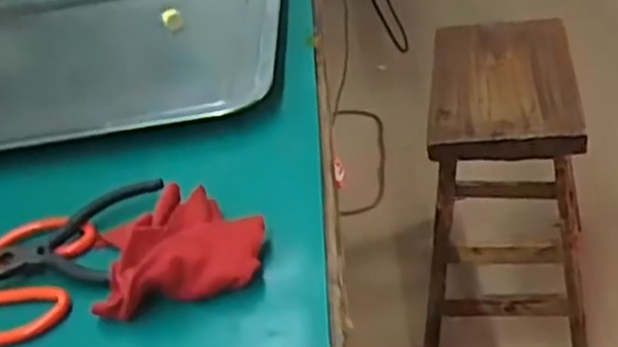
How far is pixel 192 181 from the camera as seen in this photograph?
0.482 metres

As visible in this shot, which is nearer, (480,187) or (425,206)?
(480,187)

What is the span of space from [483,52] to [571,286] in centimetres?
38.5

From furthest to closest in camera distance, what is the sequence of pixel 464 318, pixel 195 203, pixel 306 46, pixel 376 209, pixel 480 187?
pixel 376 209 > pixel 480 187 > pixel 464 318 > pixel 306 46 > pixel 195 203

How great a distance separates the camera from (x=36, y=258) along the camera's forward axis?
431mm

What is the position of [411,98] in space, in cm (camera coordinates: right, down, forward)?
(27.0, -19.9, 188.9)

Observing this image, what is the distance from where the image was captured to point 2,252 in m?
0.440

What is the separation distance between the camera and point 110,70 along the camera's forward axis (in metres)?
0.627

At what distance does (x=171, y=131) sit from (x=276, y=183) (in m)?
0.099

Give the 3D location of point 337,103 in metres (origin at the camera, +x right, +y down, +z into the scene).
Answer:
(0.070, -0.170, 1.736)

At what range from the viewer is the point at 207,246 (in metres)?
0.392

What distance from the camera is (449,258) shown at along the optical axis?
105.7 cm

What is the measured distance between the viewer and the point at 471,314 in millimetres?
1117

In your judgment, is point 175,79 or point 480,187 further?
point 480,187

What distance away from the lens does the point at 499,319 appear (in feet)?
3.664

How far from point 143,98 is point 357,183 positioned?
1.005 m

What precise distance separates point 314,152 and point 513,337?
79.1 centimetres

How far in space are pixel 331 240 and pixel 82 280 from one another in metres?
0.141

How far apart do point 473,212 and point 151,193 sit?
41.24 inches

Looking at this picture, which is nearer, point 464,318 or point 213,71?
point 213,71

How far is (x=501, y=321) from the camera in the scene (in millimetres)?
1120

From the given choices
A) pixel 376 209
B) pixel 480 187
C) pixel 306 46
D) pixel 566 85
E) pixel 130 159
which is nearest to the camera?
pixel 130 159

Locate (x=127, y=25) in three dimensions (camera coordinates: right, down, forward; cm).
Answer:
(-16.6, -13.7, 68.1)
